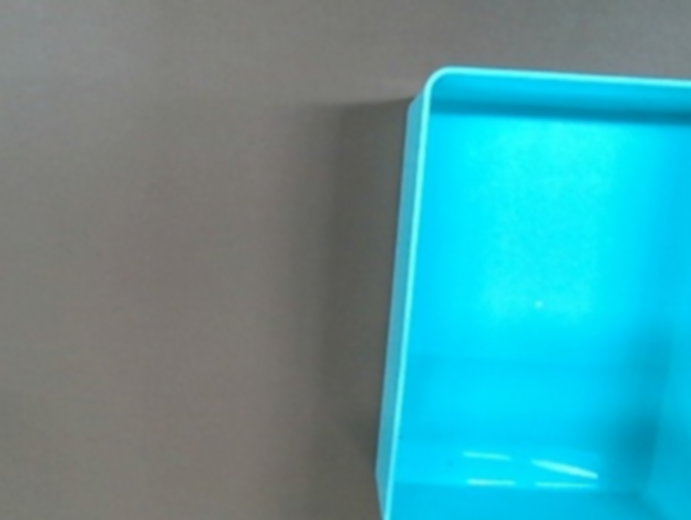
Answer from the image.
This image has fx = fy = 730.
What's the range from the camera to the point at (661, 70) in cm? About 49.7 centimetres.
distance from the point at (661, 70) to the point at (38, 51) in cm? About 39.8 centimetres.
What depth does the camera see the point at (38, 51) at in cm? About 44.5 centimetres.
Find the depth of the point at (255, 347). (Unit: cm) About 49.6 centimetres.
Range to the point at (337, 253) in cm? About 49.2 centimetres.
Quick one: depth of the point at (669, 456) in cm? About 53.6 centimetres.
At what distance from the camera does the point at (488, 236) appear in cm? About 51.9 centimetres.
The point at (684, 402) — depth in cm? About 52.7 centimetres.
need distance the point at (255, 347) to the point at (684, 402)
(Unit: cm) About 29.9 centimetres.
